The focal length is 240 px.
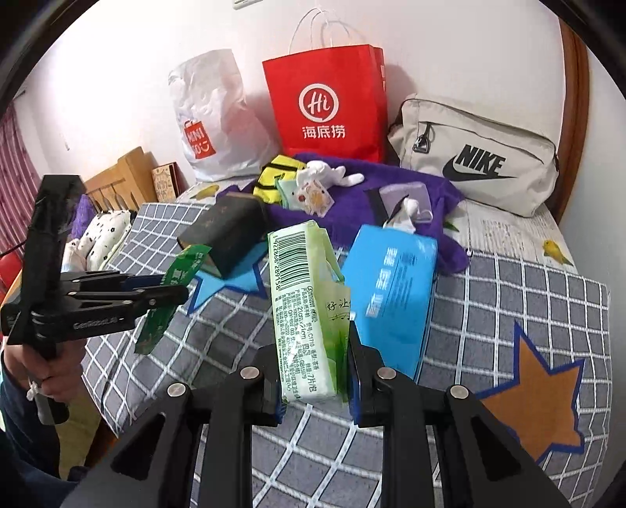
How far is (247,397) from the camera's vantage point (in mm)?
69

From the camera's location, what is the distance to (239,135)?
45.5 centimetres

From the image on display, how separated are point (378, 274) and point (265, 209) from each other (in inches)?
8.35

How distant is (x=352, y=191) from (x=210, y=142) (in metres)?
0.335

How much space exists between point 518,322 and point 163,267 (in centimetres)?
52.1

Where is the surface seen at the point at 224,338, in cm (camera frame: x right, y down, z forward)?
(-10.4, 8.1, 24.6)

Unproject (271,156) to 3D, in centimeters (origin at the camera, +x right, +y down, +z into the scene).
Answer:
(-11.3, -26.3, 53.2)

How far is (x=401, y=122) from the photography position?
43.0 cm

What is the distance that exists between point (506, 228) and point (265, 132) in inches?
21.27

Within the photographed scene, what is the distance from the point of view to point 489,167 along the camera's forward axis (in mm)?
317

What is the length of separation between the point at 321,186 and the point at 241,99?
12.36 inches

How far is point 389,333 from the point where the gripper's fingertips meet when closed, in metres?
0.067

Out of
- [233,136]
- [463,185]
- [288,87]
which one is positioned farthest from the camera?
[233,136]

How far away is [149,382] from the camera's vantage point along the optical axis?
0.209 metres

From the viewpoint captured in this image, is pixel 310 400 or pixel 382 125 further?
pixel 382 125

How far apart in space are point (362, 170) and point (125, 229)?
125.0cm

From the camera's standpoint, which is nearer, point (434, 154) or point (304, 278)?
point (304, 278)

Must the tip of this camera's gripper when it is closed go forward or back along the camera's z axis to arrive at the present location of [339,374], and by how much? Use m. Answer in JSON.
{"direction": "back", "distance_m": 0.049}

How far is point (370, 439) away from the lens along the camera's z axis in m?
0.158

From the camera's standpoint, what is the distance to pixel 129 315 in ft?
0.398

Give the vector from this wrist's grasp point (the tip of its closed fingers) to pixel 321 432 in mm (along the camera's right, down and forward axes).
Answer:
(2, 106, 41)

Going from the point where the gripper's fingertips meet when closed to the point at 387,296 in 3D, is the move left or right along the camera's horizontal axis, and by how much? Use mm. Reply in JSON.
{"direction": "right", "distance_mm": 56}

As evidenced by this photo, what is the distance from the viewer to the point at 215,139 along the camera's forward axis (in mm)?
442

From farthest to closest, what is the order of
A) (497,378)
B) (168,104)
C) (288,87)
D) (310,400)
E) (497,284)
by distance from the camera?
(168,104) > (288,87) > (497,284) > (497,378) > (310,400)

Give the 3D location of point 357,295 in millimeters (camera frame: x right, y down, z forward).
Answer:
(32, 25, 198)

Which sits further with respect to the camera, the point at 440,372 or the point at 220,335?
the point at 220,335

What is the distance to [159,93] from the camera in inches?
22.06
